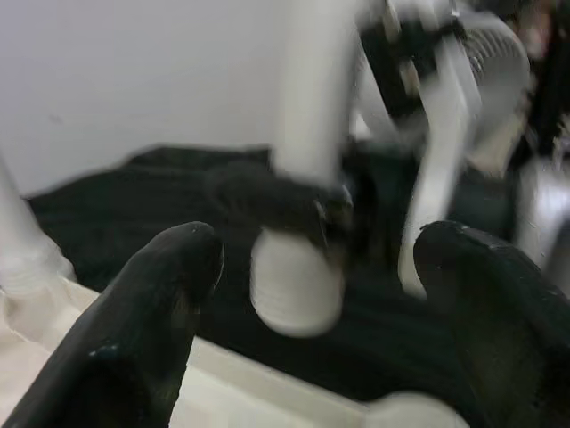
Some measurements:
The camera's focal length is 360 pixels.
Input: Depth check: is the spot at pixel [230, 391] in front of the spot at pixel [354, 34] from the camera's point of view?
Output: no
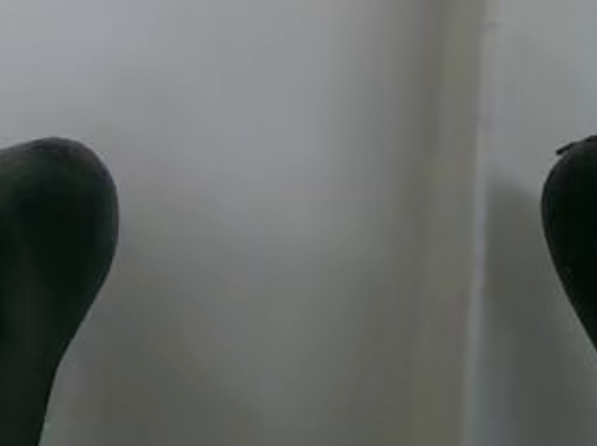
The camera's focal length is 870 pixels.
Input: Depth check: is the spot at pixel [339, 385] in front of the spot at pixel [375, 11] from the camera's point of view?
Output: yes
